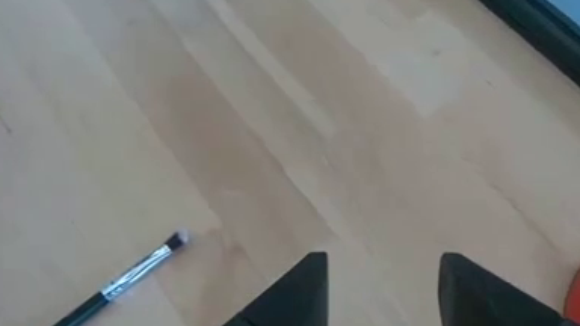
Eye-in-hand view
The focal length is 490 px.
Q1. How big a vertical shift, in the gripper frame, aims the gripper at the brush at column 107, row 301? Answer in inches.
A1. down 3.4

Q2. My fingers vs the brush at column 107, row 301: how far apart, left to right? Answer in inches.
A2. left 5.4

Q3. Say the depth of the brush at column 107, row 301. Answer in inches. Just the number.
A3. 10.4

